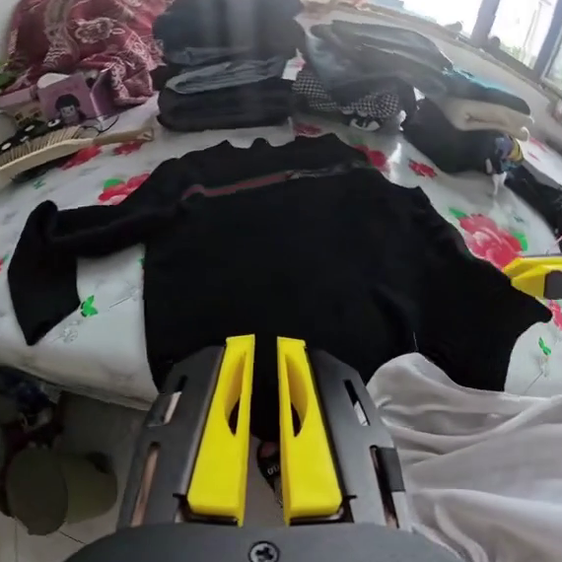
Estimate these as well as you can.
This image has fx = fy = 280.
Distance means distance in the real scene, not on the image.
1. Judging from the image, how far is point <143, 384> from point <113, 247>? Round it. Don't use digits.
Ten inches
2. Of point <127, 145> and point <143, 384>, which one is farther from the camera?
Point <127, 145>
3. which is deeper point <334, 500> or point <464, 210>
Point <464, 210>
4. Say the depth of point <113, 247>. Round it. Don't use digits.
Seventeen inches
5. What depth would a depth sensor at the camera report for point <309, 476>? Round it. Don't use digits.
Two inches
